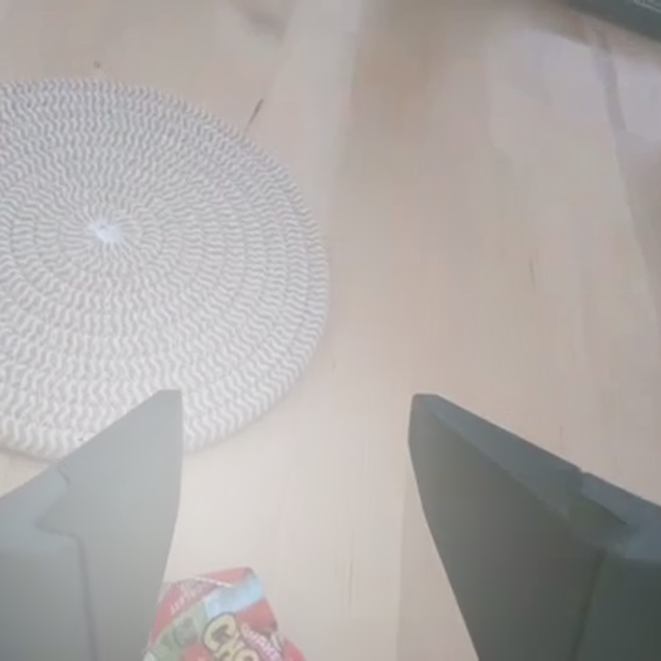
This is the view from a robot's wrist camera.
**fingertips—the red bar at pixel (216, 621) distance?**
about 8.9 centimetres

